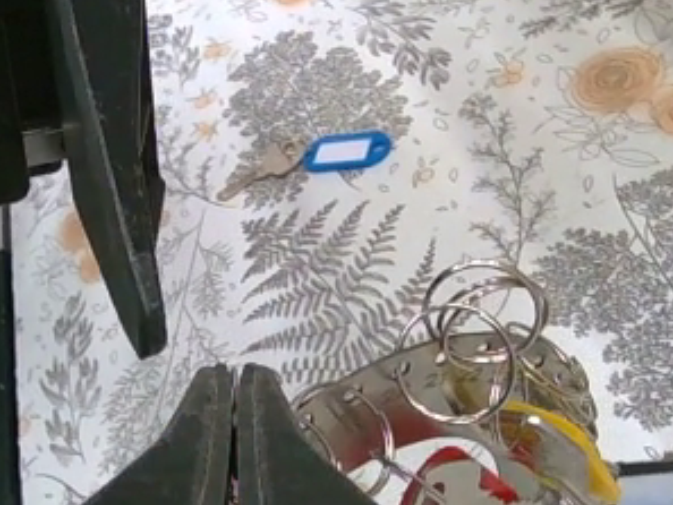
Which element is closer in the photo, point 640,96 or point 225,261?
point 640,96

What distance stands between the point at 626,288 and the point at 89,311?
27.6 centimetres

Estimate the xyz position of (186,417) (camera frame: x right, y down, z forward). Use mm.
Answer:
(-19, 21, 114)

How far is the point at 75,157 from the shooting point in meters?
0.205

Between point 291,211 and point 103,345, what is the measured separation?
4.72 inches

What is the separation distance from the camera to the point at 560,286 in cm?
35.9

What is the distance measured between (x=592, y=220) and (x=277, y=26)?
10.58 inches

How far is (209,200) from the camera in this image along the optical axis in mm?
486

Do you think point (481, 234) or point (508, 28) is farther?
point (508, 28)

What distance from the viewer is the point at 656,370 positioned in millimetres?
322

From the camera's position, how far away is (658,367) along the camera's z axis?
32.3 cm

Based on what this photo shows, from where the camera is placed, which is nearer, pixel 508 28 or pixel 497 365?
pixel 497 365

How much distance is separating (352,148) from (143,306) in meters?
0.296

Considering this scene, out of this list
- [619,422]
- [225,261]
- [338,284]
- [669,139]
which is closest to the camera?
[619,422]

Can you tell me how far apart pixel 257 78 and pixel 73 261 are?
0.508 ft

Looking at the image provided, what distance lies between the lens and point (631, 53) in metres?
0.419

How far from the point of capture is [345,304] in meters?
0.400

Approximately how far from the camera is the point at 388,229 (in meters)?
0.417

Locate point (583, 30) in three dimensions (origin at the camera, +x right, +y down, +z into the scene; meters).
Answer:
(0.117, -0.106, 0.440)

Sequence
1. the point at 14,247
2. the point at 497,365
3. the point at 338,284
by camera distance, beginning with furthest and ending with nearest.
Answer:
1. the point at 14,247
2. the point at 338,284
3. the point at 497,365

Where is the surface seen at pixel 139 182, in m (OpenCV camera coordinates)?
(-0.040, -0.014, 0.179)

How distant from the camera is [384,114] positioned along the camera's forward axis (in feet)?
1.531
